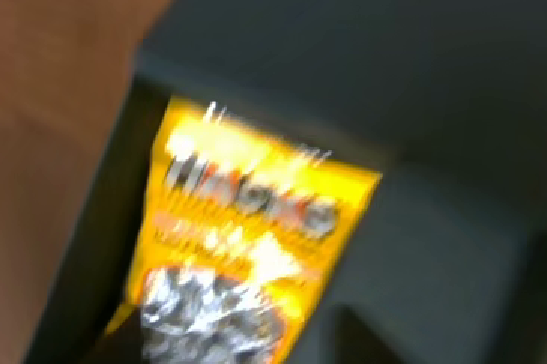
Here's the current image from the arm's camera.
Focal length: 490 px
Projected onto the approach axis, the distance from the fingertips to the yellow snack bag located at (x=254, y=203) comes to 14.8 cm.
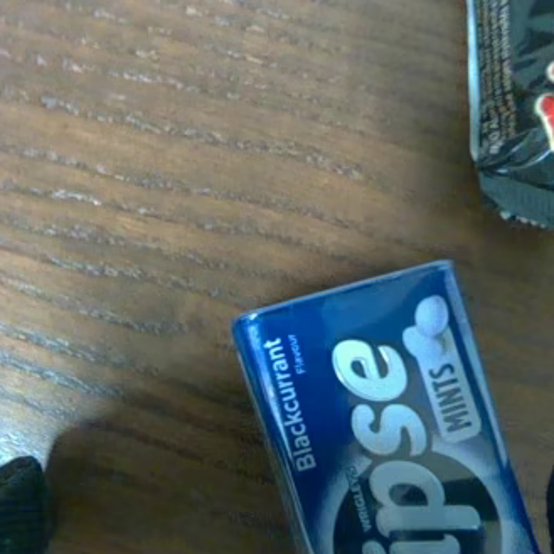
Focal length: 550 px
Projected onto the approach axis, the distance from the fingertips to the dark packet located at (x=543, y=42) comes to 4.4 cm.
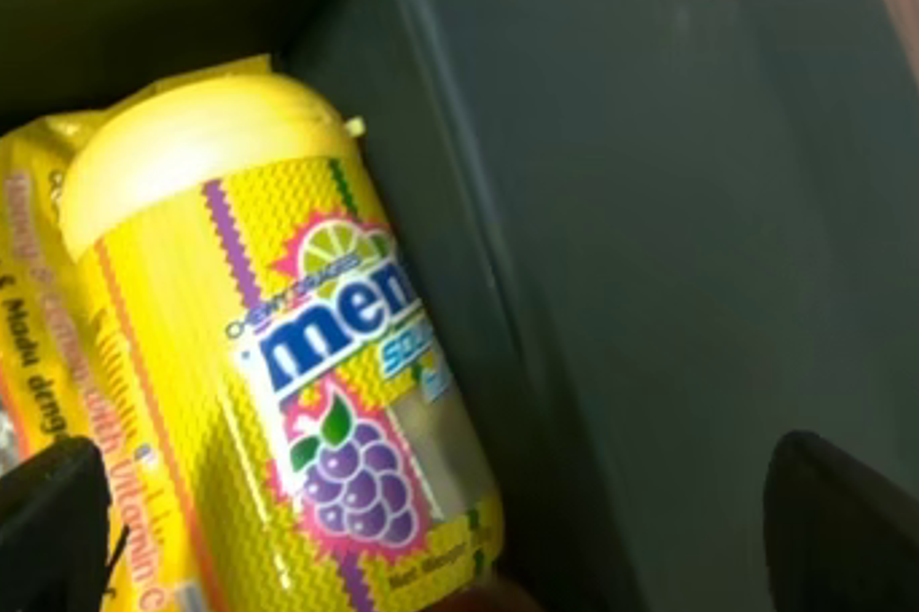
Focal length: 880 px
Projected onto the approach axis, the distance from the fingertips to the bottle comes to 3.8 cm.
